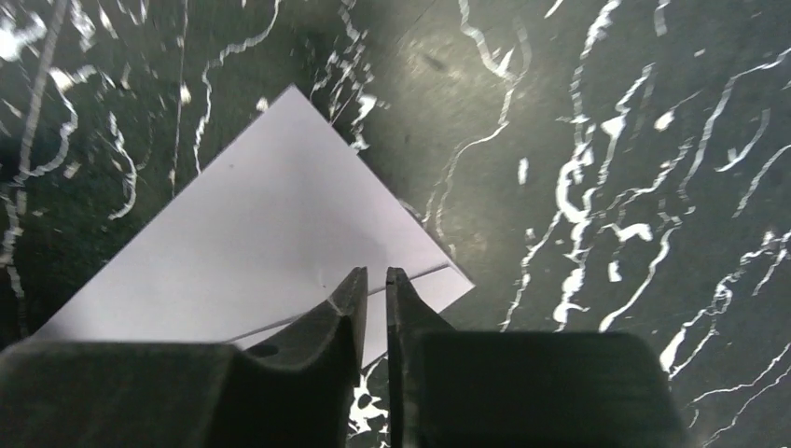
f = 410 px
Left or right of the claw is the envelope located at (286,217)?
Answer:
Left.
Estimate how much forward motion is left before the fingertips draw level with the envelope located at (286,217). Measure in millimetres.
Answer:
24 millimetres.
